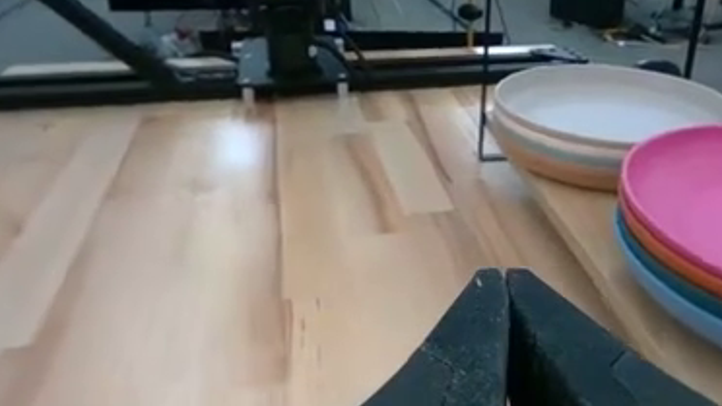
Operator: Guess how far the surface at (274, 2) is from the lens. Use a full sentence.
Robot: Judging by eye, the surface at (274, 2) is 27.4 in from the camera.
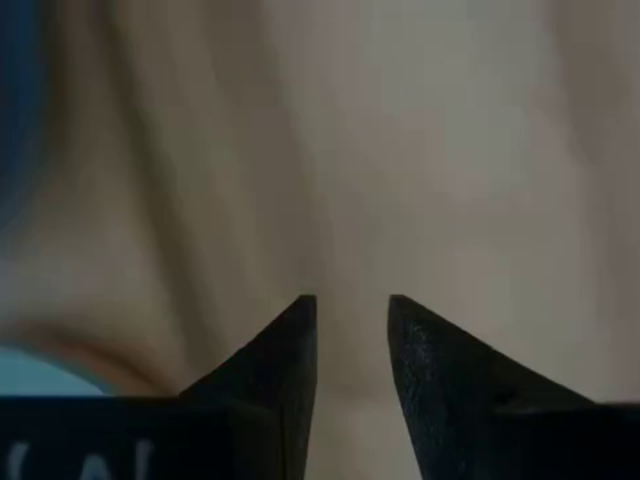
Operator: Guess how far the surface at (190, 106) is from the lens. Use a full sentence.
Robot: Judging by eye, the surface at (190, 106) is 7.8 in from the camera.
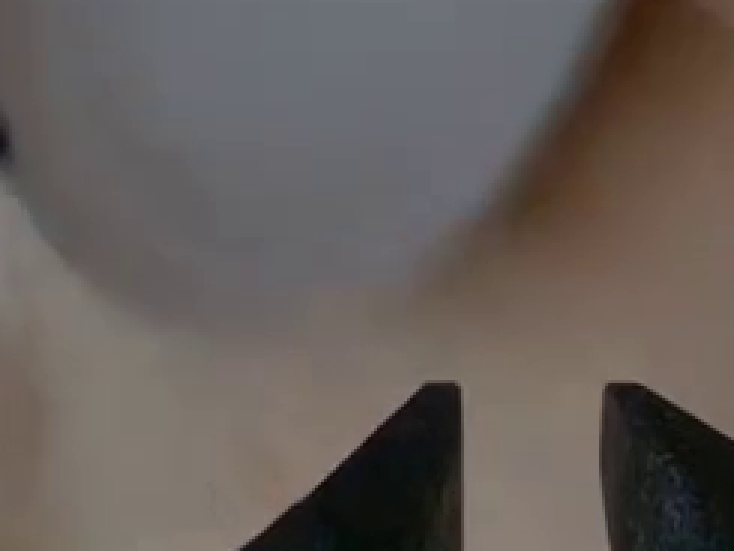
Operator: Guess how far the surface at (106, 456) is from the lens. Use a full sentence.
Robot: Judging by eye, the surface at (106, 456) is 10.2 in from the camera.
